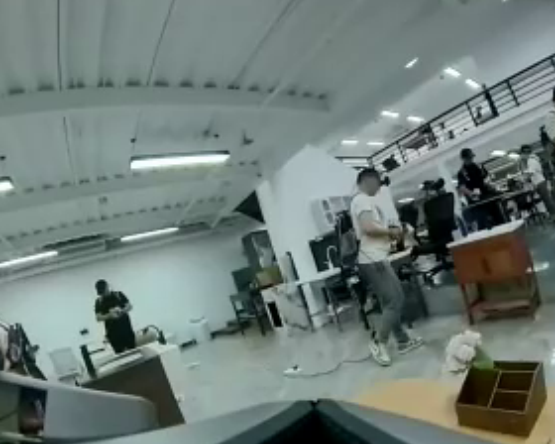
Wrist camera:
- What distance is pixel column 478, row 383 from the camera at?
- 61 centimetres
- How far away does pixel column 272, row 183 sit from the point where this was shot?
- 484 centimetres
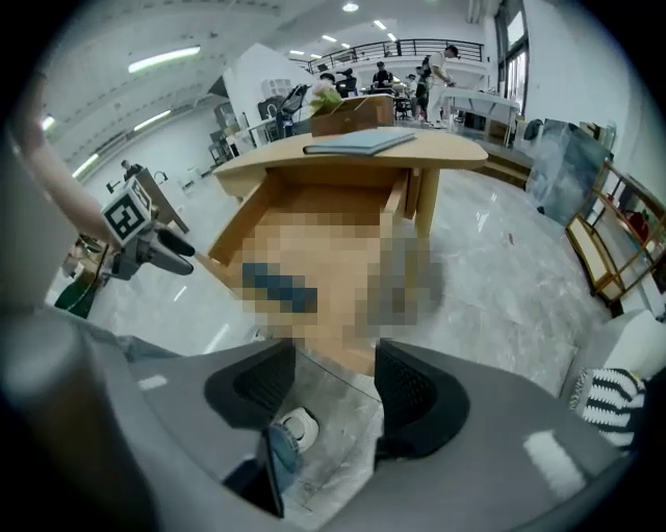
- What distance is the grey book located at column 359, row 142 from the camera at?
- 21 centimetres
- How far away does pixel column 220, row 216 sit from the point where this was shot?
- 125 centimetres
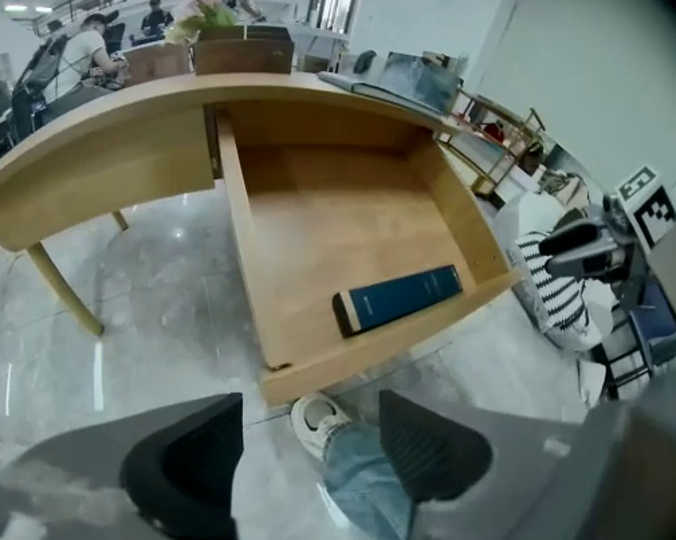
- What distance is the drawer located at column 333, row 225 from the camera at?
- 25 centimetres
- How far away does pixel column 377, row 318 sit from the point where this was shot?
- 19 centimetres
